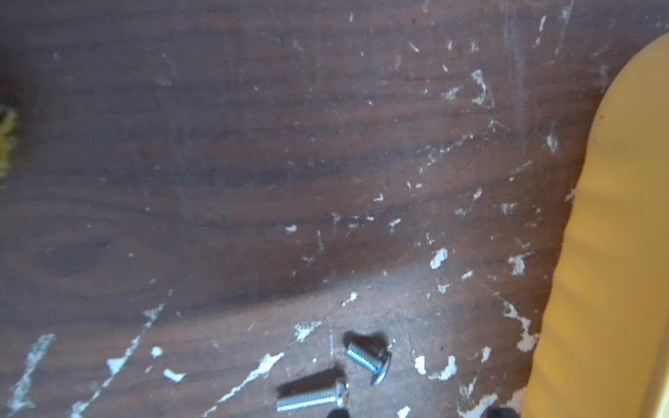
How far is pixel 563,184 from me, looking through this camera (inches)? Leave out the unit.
4.9
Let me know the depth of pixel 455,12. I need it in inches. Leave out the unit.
4.5
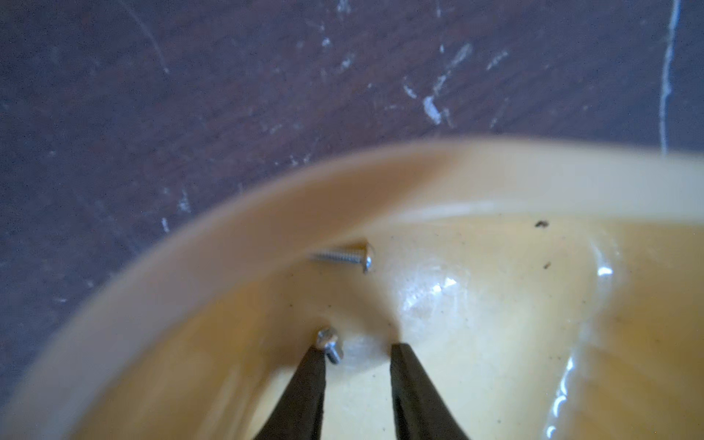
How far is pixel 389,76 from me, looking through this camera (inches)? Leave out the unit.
3.0
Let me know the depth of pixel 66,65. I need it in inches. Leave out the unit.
2.7
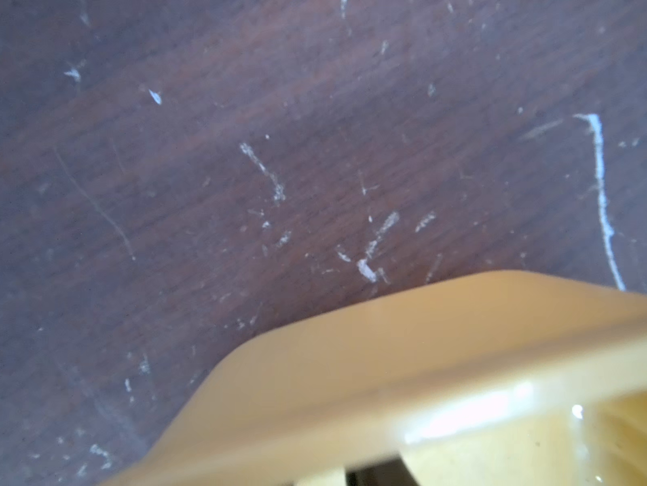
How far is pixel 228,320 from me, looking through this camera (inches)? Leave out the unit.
3.8
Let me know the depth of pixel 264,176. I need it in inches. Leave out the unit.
3.6
